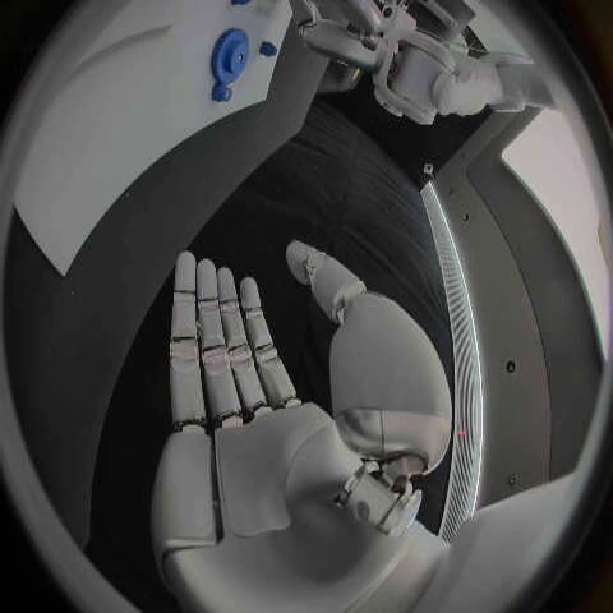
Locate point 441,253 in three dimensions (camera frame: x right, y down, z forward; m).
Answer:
(1.594, -0.480, 1.570)

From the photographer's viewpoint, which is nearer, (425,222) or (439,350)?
(439,350)

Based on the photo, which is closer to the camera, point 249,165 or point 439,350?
point 249,165

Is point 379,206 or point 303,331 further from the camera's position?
point 379,206

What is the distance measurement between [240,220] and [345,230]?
59.4 cm

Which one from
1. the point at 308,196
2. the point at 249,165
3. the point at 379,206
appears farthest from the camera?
the point at 379,206

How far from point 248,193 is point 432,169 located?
297.0cm

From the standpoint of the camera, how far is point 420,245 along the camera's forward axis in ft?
4.633

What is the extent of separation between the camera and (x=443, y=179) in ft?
6.135

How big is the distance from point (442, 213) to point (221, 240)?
2605 millimetres

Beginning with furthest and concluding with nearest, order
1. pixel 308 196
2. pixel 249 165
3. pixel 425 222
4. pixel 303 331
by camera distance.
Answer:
pixel 425 222, pixel 308 196, pixel 303 331, pixel 249 165

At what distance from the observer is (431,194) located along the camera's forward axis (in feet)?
6.679

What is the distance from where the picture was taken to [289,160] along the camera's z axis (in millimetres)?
968

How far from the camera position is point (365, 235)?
41.01 inches

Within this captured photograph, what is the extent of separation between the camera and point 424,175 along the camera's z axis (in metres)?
2.099

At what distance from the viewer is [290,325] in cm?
65.9

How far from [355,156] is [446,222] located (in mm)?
1388

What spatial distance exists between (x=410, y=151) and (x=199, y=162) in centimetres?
300.5

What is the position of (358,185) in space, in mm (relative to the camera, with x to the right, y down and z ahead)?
(446, -771, 1216)

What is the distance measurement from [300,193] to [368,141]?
1.747 meters

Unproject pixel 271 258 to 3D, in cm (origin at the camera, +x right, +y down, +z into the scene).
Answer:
(-13.3, -16.0, 71.4)

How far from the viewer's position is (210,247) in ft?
1.997

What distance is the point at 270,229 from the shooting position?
755 millimetres
